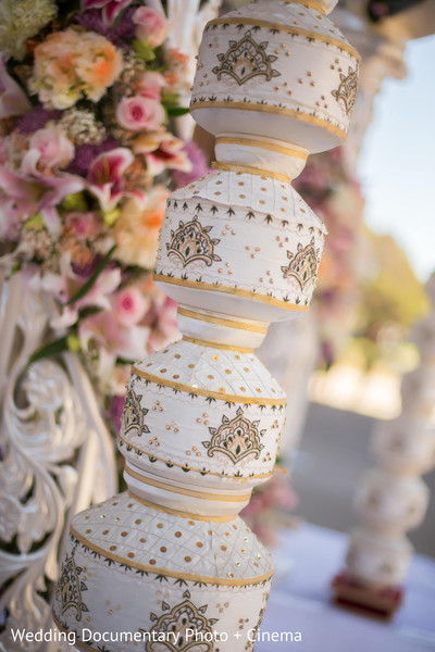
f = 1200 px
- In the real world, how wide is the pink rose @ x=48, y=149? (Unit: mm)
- 65 millimetres
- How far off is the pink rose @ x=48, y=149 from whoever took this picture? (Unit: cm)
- 183.5 centimetres
